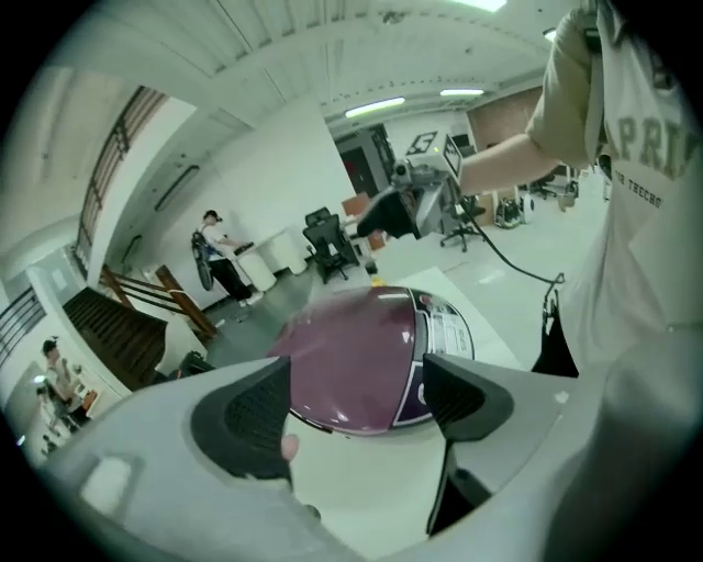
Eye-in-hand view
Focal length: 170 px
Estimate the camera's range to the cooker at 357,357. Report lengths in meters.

0.202

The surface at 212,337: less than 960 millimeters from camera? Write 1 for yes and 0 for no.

0

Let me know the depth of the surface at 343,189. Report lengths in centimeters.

254.1

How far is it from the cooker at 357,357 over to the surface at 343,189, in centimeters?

280.6

